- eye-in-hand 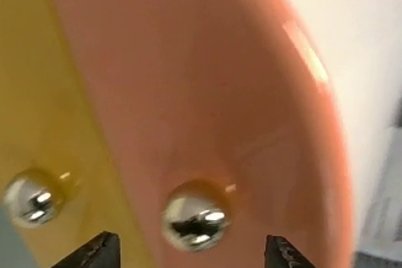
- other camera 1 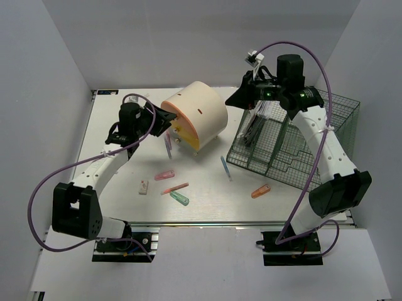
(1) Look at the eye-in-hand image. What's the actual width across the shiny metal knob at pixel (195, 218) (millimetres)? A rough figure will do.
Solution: Looks like 20 mm.
